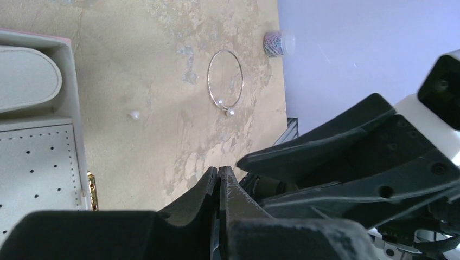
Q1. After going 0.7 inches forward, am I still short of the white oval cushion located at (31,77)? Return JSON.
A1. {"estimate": true}

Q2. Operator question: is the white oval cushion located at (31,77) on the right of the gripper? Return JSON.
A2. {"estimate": false}

